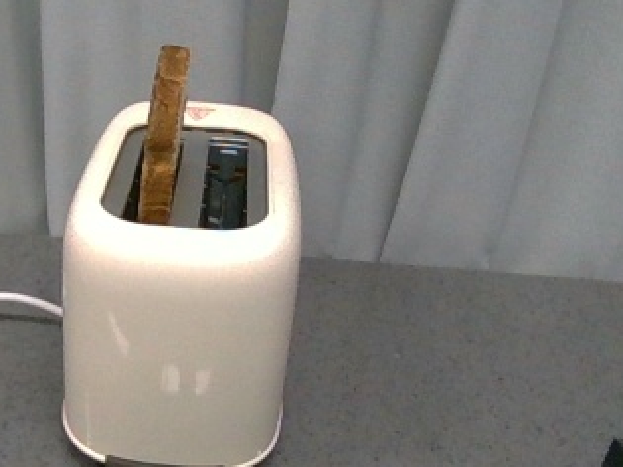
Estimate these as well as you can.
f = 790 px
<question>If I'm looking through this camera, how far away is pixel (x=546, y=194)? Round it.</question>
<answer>0.72 m.</answer>
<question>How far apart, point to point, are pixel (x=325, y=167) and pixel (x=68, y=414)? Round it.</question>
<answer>0.33 m.</answer>
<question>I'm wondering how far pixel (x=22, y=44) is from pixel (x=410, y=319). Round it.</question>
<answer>0.39 m.</answer>
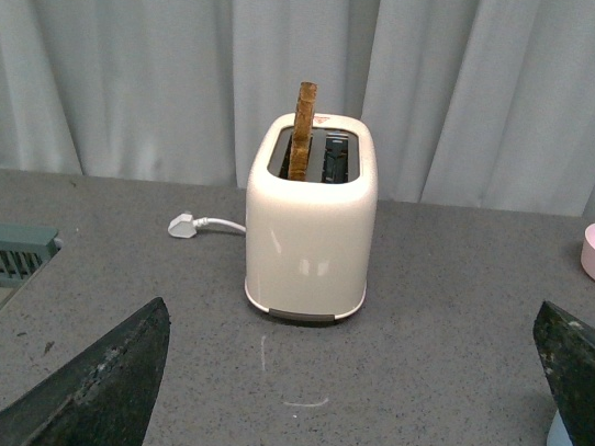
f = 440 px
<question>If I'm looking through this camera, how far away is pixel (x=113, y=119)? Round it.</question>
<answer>0.71 m.</answer>
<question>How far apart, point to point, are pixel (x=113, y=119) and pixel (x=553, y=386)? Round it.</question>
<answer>0.74 m.</answer>
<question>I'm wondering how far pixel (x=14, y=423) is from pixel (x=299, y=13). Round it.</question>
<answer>0.60 m.</answer>
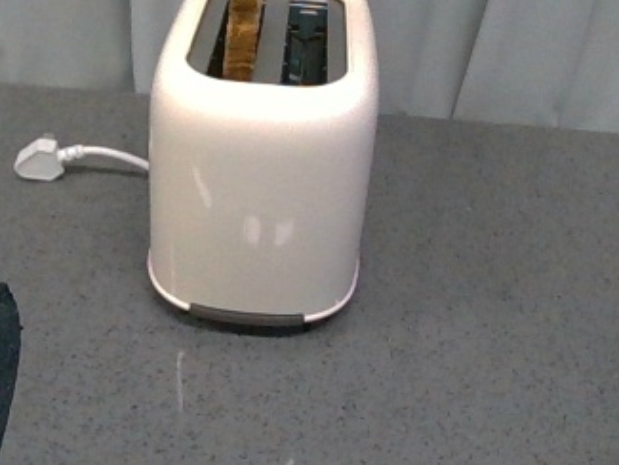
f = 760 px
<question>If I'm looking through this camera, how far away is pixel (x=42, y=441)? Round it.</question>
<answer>0.40 m.</answer>
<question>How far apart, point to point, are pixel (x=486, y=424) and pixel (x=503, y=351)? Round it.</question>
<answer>0.06 m.</answer>
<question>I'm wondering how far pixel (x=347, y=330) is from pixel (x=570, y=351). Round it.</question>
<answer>0.14 m.</answer>
